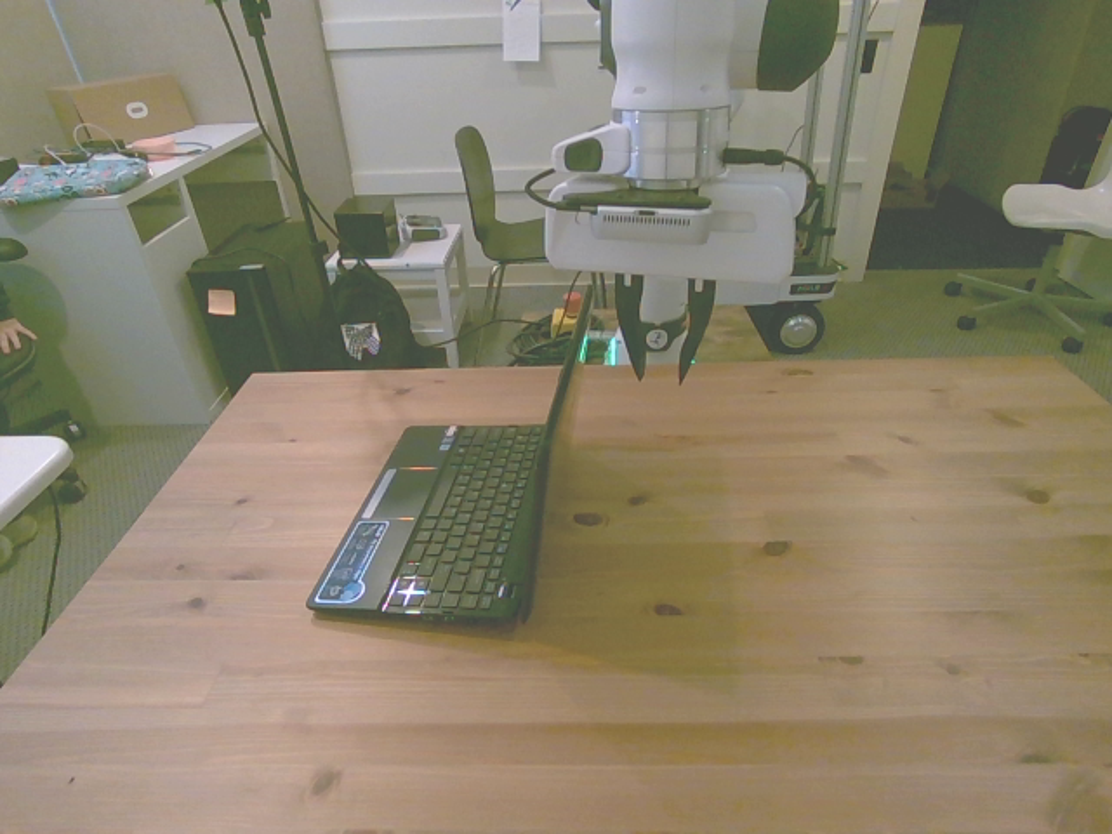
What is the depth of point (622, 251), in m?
0.550
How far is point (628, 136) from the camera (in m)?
0.487
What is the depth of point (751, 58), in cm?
52.2
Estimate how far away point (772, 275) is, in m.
0.519
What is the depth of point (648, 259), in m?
0.546
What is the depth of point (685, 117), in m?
0.467
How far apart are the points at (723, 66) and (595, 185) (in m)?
0.119
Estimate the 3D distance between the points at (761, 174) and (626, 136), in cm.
10.4
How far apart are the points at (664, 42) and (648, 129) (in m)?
0.054
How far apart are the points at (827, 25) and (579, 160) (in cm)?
20.9
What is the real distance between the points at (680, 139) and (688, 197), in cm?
4.6
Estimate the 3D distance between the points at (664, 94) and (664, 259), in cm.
12.3
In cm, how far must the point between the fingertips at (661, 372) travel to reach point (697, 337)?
5.4
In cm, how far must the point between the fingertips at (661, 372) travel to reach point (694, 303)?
7.8
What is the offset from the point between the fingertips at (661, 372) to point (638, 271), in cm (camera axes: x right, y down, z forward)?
-2.6, -8.0, -4.7
